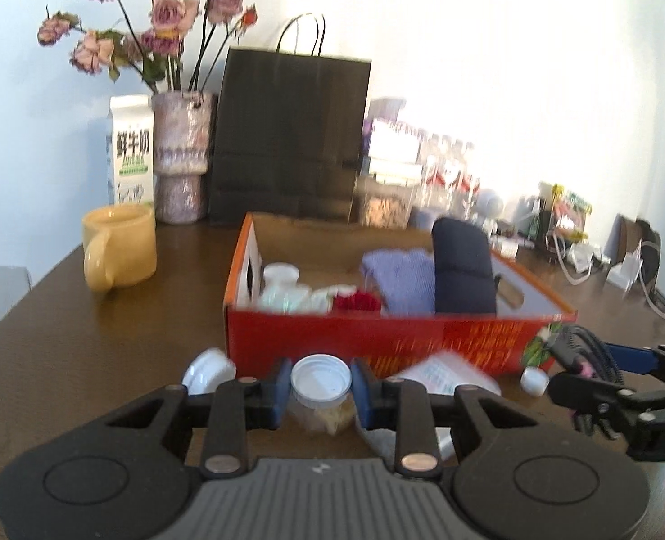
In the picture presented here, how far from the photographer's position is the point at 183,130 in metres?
0.494

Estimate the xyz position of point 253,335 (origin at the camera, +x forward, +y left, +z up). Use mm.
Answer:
(216, 52, -43)

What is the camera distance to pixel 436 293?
311mm

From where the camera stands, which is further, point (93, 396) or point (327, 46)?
point (327, 46)

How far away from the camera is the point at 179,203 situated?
1.829 feet

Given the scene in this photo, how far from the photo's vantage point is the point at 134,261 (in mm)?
343

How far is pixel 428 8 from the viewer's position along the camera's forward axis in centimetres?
56.9

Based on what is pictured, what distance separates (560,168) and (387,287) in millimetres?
837

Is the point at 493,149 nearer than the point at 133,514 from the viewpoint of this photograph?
No

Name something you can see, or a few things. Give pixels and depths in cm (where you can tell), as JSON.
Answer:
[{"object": "purple cloth", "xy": [399, 280], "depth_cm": 33.4}, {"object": "red box", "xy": [370, 343], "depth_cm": 23.3}, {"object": "dark case", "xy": [462, 267], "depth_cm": 31.4}, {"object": "round white cap", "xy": [321, 381]}]

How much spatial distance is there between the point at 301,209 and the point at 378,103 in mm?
269

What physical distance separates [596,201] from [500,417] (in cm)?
119.4

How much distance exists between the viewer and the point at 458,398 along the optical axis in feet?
0.288

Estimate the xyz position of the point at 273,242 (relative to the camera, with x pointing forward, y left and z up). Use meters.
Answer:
(0.427, 0.076, 0.036)

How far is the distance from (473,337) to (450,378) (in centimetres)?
5.3

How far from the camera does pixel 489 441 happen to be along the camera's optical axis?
0.201 feet

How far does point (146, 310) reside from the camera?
309 millimetres

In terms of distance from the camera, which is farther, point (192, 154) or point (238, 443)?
point (192, 154)
